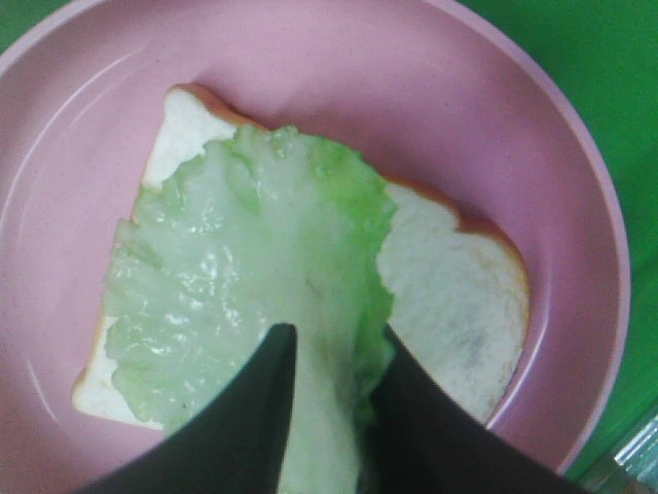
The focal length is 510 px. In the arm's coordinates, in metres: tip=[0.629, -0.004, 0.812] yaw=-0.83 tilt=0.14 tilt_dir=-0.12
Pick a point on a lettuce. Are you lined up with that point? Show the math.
Lettuce: at (248, 258)
Where the gripper would land: (309, 276)
Offset right in the picture ≈ -0.019 m
Offset up in the picture ≈ 0.021 m
Picture right, in the arm's axes = (cos(yaw), sin(yaw)) = (cos(-0.83), sin(-0.83)) = (0.675, -0.738)
Picture up, in the arm's axes = (-sin(yaw), cos(yaw)) = (0.738, 0.675)
Move = offset right × picture right + offset up × picture up = -0.019 × (0.675, -0.738) + 0.021 × (0.738, 0.675) = (0.003, 0.028) m
New position = tip + move = (0.629, -0.004) + (0.003, 0.028) = (0.632, 0.024) m
Distance to move = √(0.003² + 0.028²) = 0.028 m
Lined up (within 0.02 m)? 0.028 ≥ 0.02, so no
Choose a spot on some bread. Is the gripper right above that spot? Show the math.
Bread: at (452, 298)
Where the gripper would land: (309, 276)
Offset right in the picture ≈ 0.040 m
Offset up in the picture ≈ 0.001 m
Picture right, in the arm's axes = (cos(yaw), sin(yaw)) = (cos(-0.83), sin(-0.83)) = (0.675, -0.738)
Picture up, in the arm's axes = (-sin(yaw), cos(yaw)) = (0.738, 0.675)
Move = offset right × picture right + offset up × picture up = 0.040 × (0.675, -0.738) + 0.001 × (0.738, 0.675) = (0.028, -0.029) m
New position = tip + move = (0.629, -0.004) + (0.028, -0.029) = (0.657, -0.033) m
Distance to move = √(0.028² + (-0.029)²) = 0.040 m
Lined up (within 0.02 m)? 0.040 ≥ 0.02, so no
